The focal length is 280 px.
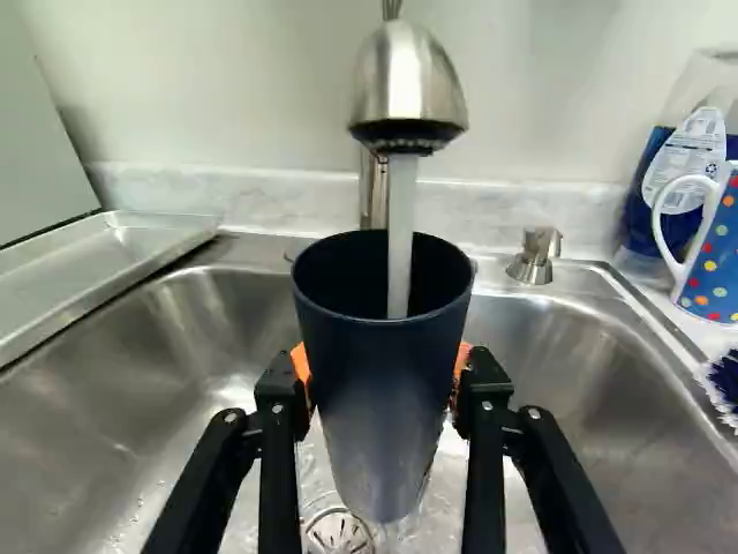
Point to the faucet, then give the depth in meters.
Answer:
[406,87], 0.101 meters

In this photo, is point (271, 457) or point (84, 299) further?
point (84, 299)

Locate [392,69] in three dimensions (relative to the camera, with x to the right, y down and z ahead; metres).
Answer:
(0.004, -0.084, 0.104)

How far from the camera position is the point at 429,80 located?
10.1cm

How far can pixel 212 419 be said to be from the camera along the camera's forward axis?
12.0cm

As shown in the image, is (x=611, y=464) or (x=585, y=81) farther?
(x=585, y=81)

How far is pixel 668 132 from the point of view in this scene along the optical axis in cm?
29.1

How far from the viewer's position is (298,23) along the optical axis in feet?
1.097

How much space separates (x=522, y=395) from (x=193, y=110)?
61.4 cm

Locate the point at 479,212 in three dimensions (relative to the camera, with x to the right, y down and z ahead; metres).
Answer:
(0.140, -0.113, 0.396)

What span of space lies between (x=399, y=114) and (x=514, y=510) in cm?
41.0

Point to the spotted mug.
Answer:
[717,260]

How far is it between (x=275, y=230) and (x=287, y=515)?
428mm

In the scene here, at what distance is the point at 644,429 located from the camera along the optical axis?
22.8 cm

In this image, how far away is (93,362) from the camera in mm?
272

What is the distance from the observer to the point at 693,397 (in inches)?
7.71

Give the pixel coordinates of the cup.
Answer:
(388,404)

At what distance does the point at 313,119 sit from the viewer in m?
0.389

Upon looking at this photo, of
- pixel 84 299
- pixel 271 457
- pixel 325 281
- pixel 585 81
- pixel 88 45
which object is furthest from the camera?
pixel 88 45

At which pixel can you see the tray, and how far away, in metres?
(105, 260), 0.370 metres

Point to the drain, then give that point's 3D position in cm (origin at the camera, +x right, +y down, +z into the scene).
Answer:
(336, 533), at (-5.1, 27.1, 30.7)

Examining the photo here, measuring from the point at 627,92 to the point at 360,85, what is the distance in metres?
0.392
